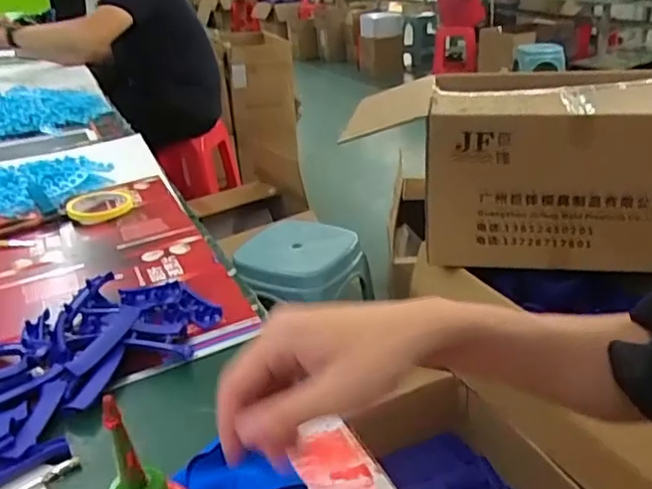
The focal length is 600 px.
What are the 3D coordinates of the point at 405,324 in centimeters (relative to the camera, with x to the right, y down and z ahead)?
(4.5, 4.5, 33.4)

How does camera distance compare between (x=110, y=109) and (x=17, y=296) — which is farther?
(x=110, y=109)

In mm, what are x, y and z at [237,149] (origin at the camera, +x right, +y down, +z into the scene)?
(-394, -423, 2693)

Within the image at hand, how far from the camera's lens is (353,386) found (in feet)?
1.052

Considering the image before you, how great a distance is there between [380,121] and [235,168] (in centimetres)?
130.8

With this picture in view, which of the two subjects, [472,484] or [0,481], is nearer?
[0,481]

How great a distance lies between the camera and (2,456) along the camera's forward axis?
49.4 cm

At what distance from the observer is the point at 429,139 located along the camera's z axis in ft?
3.720

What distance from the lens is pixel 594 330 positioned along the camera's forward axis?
39.7 cm

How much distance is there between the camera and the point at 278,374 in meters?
0.331

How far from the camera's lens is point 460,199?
1176mm

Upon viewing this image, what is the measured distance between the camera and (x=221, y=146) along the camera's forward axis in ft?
8.626

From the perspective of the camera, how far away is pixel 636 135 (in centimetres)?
107.8

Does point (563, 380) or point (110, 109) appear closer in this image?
point (563, 380)

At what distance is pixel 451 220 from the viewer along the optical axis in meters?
1.195

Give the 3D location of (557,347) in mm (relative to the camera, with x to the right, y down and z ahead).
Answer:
(150, 67, 379)

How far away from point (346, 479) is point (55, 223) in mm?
699

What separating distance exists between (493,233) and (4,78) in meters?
1.759

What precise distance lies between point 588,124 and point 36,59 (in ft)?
6.263

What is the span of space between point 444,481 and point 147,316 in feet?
2.530

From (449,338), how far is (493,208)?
880 millimetres

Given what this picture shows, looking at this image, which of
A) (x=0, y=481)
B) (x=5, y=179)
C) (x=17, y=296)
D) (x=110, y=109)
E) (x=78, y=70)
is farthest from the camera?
(x=78, y=70)

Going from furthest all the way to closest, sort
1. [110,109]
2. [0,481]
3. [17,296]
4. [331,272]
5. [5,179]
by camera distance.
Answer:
1. [110,109]
2. [331,272]
3. [5,179]
4. [17,296]
5. [0,481]
